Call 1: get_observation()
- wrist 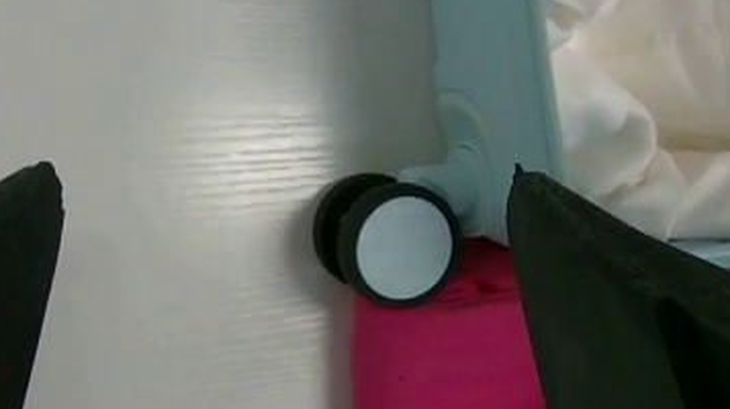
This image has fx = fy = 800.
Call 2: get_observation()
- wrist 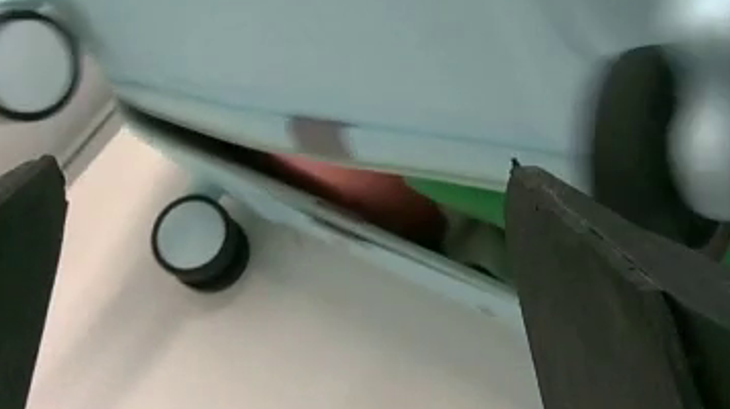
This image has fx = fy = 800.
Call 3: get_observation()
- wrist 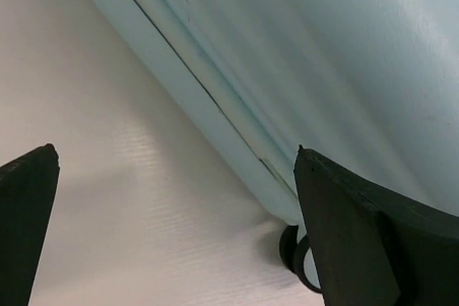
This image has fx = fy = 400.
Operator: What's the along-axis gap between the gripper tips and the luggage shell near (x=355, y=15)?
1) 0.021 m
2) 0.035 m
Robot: 2
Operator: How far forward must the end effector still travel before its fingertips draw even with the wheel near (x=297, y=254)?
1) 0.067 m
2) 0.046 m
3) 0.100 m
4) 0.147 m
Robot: 2
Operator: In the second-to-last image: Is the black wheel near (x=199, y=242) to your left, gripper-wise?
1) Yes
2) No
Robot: 1
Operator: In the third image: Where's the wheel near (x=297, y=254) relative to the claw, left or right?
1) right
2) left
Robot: 1
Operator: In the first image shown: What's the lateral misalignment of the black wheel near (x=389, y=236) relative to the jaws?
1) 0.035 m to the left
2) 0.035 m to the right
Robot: 2
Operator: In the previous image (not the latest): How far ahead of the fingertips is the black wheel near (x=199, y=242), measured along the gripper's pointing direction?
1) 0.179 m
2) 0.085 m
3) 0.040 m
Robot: 1
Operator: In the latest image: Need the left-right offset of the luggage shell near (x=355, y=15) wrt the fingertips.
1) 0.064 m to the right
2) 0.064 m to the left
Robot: 1
